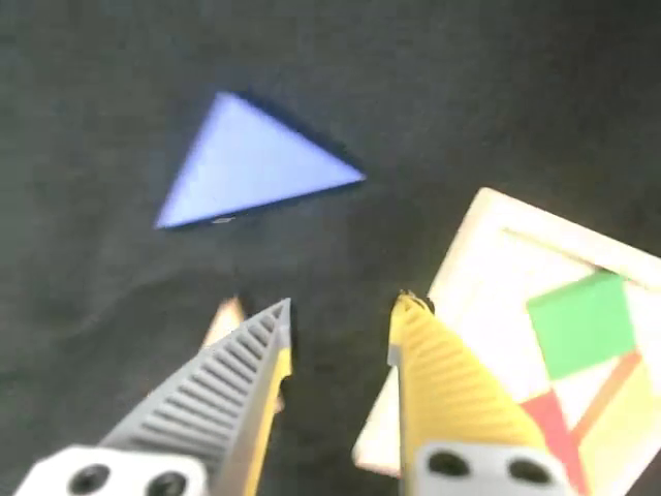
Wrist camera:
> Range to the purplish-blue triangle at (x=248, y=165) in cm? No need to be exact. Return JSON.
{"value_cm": 13}
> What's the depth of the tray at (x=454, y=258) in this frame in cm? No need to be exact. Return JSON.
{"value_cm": 15}
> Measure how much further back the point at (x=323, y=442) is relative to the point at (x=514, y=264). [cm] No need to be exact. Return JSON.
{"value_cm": 3}
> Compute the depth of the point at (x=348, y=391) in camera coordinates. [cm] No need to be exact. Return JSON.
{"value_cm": 18}
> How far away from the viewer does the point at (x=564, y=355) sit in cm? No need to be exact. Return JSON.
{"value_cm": 17}
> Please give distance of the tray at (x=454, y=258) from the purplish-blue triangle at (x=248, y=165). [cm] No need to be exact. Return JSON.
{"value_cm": 7}
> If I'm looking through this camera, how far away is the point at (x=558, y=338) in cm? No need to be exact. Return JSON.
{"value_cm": 17}
